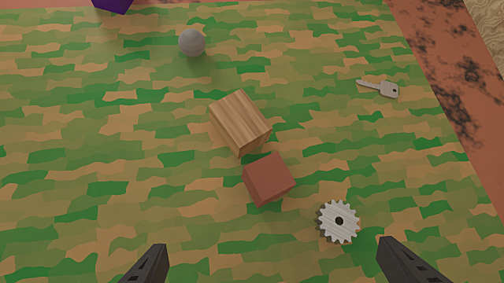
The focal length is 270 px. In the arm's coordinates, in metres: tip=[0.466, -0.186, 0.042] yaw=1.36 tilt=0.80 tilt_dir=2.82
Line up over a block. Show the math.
Block: at (267, 179)
Where the gripper would land if lowered straight down: (254, 254)
Gap right in the picture ≈ 0.008 m
Gap up in the picture ≈ 0.050 m
Picture right, in the arm's axes = (cos(yaw), sin(yaw)) = (cos(1.36), sin(1.36)) = (0.209, 0.978)
Picture up, in the arm's axes = (-sin(yaw), cos(yaw)) = (-0.978, 0.209)
Move = gap right · picture right + gap up · picture up = 0.008 · (0.209, 0.978) + 0.050 · (-0.978, 0.209) = (-0.047, 0.018) m
New position = tip + move = (0.466, -0.186) + (-0.047, 0.018) = (0.419, -0.168) m
Length of the move = √((-0.047)² + 0.018²) = 0.050 m
Lined up to begin with (within 0.02 m)? 0.050 ≥ 0.02, so no
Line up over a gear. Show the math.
Gear: at (342, 219)
Where the gripper would land if lowered straight down: (254, 254)
Gap right in the picture ≈ 0.069 m
Gap up in the picture ≈ 0.023 m
Picture right, in the arm's axes = (cos(yaw), sin(yaw)) = (cos(1.36), sin(1.36)) = (0.209, 0.978)
Picture up, in the arm's axes = (-sin(yaw), cos(yaw)) = (-0.978, 0.209)
Move = gap right · picture right + gap up · picture up = 0.069 · (0.209, 0.978) + 0.023 · (-0.978, 0.209) = (-0.008, 0.072) m
New position = tip + move = (0.466, -0.186) + (-0.008, 0.072) = (0.458, -0.114) m
Length of the move = √((-0.008)² + 0.072²) = 0.072 m
Lined up to begin with (within 0.02 m)? 0.072 ≥ 0.02, so no
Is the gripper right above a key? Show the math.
Key: at (382, 87)
Where the gripper would land if lowered straight down: (254, 254)
Gap right in the picture ≈ 0.139 m
Gap up in the picture ≈ 0.155 m
Picture right, in the arm's axes = (cos(yaw), sin(yaw)) = (cos(1.36), sin(1.36)) = (0.209, 0.978)
Picture up, in the arm's axes = (-sin(yaw), cos(yaw)) = (-0.978, 0.209)
Move = gap right · picture right + gap up · picture up = 0.139 · (0.209, 0.978) + 0.155 · (-0.978, 0.209) = (-0.123, 0.168) m
New position = tip + move = (0.466, -0.186) + (-0.123, 0.168) = (0.343, -0.018) m
Length of the move = √((-0.123)² + 0.168²) = 0.208 m
Lined up (within 0.02 m)? 0.208 ≥ 0.02, so no
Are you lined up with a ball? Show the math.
Ball: at (191, 42)
Where the gripper would land if lowered straight down: (254, 254)
Gap right in the picture ≈ -0.055 m
Gap up in the picture ≈ 0.182 m
Picture right, in the arm's axes = (cos(yaw), sin(yaw)) = (cos(1.36), sin(1.36)) = (0.209, 0.978)
Picture up, in the arm's axes = (-sin(yaw), cos(yaw)) = (-0.978, 0.209)
Move = gap right · picture right + gap up · picture up = -0.055 · (0.209, 0.978) + 0.182 · (-0.978, 0.209) = (-0.189, -0.016) m
New position = tip + move = (0.466, -0.186) + (-0.189, -0.016) = (0.277, -0.202) m
Length of the move = √((-0.189)² + (-0.016)²) = 0.190 m
Lined up (within 0.02 m)? 0.190 ≥ 0.02, so no
